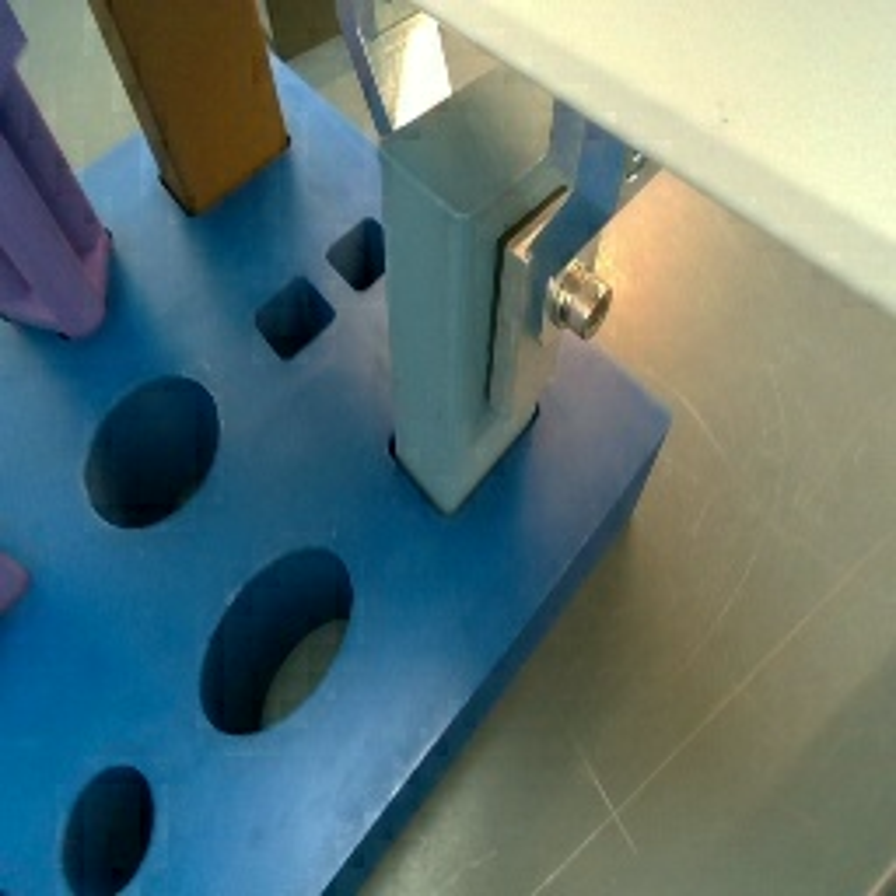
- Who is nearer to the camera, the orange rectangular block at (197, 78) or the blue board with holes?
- the blue board with holes
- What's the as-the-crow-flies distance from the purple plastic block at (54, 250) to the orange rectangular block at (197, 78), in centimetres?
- 7.0cm
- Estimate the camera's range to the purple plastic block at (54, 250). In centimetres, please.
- 18.1cm
